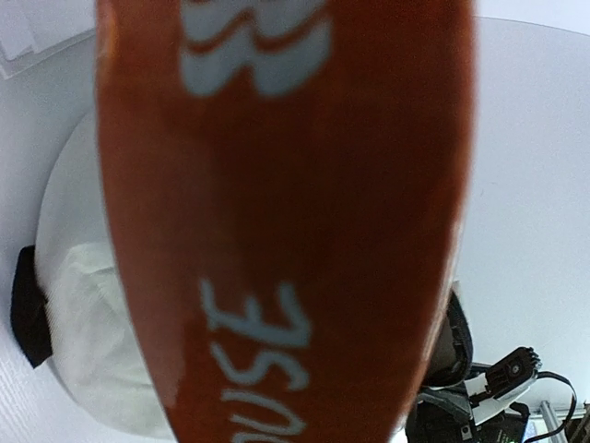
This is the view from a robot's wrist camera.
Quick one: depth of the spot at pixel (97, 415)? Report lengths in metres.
0.165 m

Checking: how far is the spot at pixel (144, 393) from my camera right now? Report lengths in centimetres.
17.2 cm

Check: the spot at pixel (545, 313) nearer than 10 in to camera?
no

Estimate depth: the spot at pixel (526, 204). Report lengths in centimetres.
58.3 cm

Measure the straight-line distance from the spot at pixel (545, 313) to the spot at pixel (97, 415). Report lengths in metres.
0.909 m

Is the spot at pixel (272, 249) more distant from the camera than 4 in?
no

